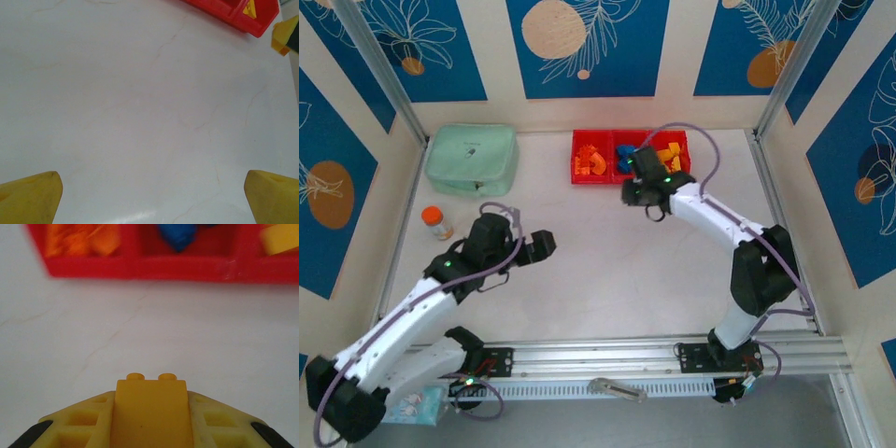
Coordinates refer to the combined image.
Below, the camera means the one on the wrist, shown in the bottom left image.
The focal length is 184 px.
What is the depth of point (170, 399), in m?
0.08
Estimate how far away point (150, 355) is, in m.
0.24
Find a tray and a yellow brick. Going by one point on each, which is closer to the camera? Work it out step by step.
Tray: pixel (93, 269), depth ≈ 22.8 cm
Yellow brick: pixel (152, 408), depth ≈ 7.8 cm
Comparison: 7.8 < 22.8
Closer to the camera: yellow brick
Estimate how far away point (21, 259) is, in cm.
29.8
